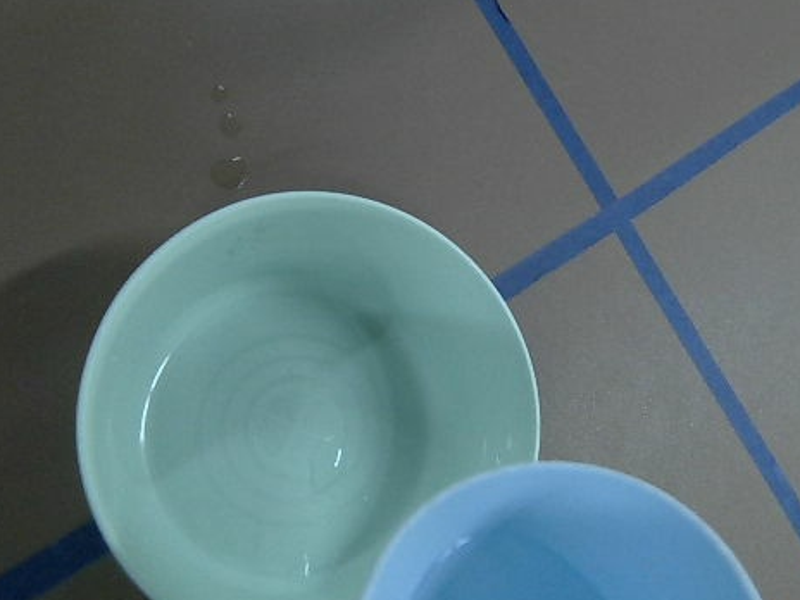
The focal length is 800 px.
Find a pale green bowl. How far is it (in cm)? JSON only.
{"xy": [307, 364], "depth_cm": 24.8}
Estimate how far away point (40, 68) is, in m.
0.237
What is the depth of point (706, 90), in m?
0.364
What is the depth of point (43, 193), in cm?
22.9
